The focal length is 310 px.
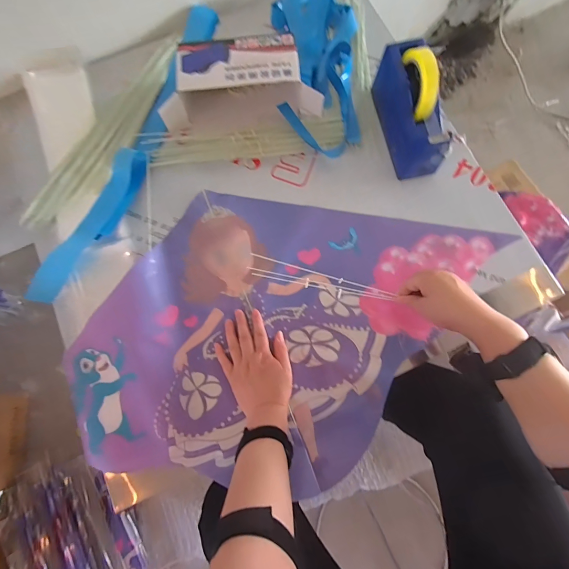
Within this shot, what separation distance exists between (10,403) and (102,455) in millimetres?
683

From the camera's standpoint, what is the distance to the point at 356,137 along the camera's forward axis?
1.874 ft

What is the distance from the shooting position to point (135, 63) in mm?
614

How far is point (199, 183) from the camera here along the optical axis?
1.855 feet

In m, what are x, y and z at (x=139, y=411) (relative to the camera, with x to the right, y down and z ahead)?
(-0.220, 0.193, 0.463)

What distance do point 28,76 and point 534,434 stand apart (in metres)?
0.985

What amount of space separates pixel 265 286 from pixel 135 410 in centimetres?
27.5

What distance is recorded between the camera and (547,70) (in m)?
1.089

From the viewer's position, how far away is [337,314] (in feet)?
1.666

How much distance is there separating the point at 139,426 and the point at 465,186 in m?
0.674

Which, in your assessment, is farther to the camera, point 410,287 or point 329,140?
point 329,140

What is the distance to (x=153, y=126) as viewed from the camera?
0.579m

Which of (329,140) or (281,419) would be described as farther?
(329,140)

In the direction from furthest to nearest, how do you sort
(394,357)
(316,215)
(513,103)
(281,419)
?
1. (513,103)
2. (316,215)
3. (394,357)
4. (281,419)

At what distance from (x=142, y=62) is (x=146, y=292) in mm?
475

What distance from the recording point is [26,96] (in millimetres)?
596

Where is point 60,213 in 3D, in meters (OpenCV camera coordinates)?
(-0.392, -0.123, 0.535)

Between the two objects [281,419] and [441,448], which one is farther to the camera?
[441,448]

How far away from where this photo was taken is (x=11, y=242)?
1016mm

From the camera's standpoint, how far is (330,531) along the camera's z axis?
79.9 cm

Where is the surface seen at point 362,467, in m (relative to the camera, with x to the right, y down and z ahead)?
(0.213, 0.499, 0.836)

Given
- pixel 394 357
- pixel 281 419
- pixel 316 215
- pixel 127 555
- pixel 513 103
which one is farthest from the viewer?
pixel 513 103

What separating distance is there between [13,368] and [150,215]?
865 millimetres
